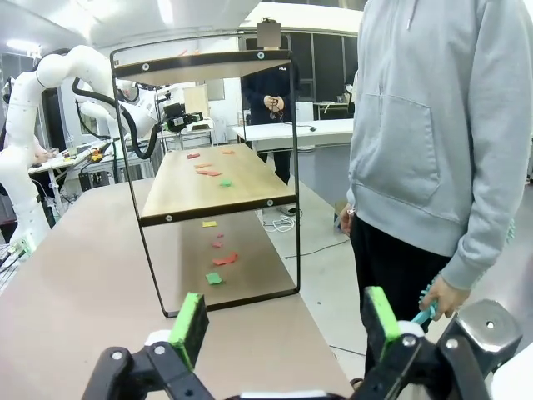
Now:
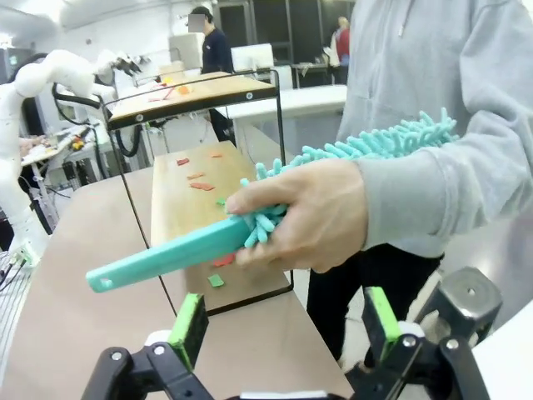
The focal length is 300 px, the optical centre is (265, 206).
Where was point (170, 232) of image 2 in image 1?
[166, 205]
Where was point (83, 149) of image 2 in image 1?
[101, 162]
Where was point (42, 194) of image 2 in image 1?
[56, 202]
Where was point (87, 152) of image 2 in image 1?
[104, 165]
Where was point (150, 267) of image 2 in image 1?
moved
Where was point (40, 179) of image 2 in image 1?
[55, 186]
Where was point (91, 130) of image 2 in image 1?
[110, 144]
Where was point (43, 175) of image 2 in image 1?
[59, 184]
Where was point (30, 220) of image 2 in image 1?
[35, 211]
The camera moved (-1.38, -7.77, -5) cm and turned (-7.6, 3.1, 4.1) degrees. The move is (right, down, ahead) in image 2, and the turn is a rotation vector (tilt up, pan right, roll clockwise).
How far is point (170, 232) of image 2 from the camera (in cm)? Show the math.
Match in image 1: (166, 205)
Lens distortion: small
With the camera's turn undone = (166, 205) rotated by (7.6, -3.1, -4.1) degrees = (146, 172)
Parallax in y = 172 − 232 = -60 px
Pixels from centre = 172 − 206 = -34 px
Depth = (focal length × move down − pixels from centre × move ahead) ÷ parallax = (300 × (-7.77) − (-34) × (-5)) ÷ (-60) = (-2331 − 170) ÷ (-60) = -2501 ÷ (-60) = 41.7 cm
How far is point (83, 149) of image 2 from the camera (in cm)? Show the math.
Match in image 1: (101, 162)
Lens distortion: too large to triangulate
Depth ≈ 204.9 cm
